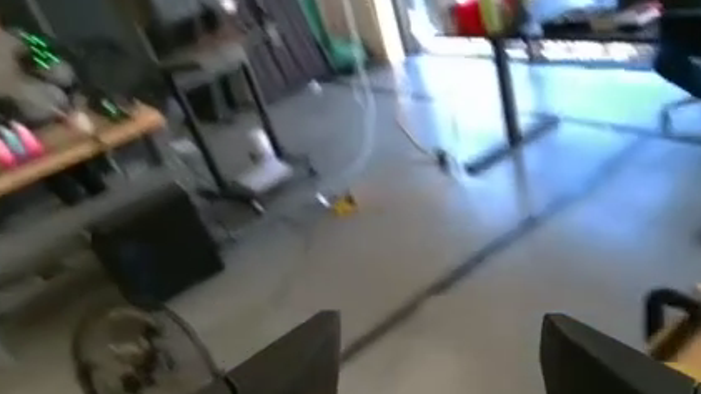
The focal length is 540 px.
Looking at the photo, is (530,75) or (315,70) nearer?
(530,75)

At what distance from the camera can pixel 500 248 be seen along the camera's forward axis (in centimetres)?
235.3

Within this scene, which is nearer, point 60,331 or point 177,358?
point 177,358

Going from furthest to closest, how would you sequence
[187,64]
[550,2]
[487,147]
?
1. [487,147]
2. [187,64]
3. [550,2]

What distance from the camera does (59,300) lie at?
3.045 metres

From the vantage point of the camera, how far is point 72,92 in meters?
2.916

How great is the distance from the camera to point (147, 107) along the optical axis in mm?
2783

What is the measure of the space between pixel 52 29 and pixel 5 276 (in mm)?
1745

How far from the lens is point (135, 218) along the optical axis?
257.2 centimetres

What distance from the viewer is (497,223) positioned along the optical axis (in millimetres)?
2536

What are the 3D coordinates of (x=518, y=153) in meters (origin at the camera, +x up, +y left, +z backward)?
(0.249, -0.980, -3.098)

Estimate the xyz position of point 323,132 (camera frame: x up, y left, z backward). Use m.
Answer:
(0.494, 0.196, -4.267)

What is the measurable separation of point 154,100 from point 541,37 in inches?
82.17

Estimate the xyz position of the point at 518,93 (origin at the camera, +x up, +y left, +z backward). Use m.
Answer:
(0.741, -1.220, -3.884)

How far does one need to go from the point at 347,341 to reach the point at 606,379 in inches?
82.32

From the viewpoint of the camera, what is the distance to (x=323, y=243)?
279.2cm

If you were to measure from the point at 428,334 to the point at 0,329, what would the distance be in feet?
7.718

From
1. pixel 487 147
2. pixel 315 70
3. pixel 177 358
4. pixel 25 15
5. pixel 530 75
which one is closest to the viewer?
pixel 177 358

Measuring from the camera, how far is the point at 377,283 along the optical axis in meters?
2.377

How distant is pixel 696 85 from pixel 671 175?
42.5 centimetres

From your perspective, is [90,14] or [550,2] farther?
[90,14]

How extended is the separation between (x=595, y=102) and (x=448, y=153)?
3.422 ft

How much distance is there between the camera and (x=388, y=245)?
2.629m
